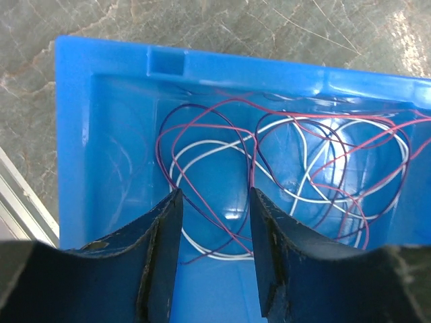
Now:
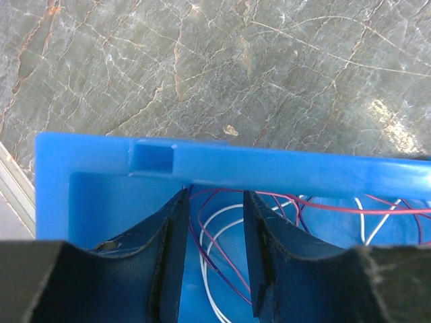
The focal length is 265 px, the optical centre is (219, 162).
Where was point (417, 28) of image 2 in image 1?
[342, 5]
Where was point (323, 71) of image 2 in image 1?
[266, 24]
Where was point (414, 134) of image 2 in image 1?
hidden
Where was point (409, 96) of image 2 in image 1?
[327, 60]
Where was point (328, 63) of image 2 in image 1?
[272, 17]
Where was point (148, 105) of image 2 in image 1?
[100, 21]
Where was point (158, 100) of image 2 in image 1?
[111, 18]
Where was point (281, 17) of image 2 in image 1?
out of view
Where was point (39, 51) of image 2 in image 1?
out of view
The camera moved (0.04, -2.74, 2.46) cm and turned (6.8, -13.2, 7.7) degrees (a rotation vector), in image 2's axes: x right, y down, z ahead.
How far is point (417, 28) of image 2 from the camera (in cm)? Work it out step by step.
In image 1: (342, 5)
Lens distortion: small
With the camera's turn undone = (342, 5) rotated by (-6.8, 13.2, -7.7) degrees = (391, 8)
Disparity in x = 391 − 417 = -26 px
Pixels from centre = 391 − 219 = 172 px
Depth = (focal length × move right − pixels from centre × move ahead) / disparity = (265 × 0.04 − 172 × 2.46) / (-26) = (10.6 − 423.12) / (-26) = -412.52 / (-26) = 15.9 cm
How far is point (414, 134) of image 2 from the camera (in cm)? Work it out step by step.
In image 1: hidden, so can't triangulate
Depth ≈ 16.1 cm
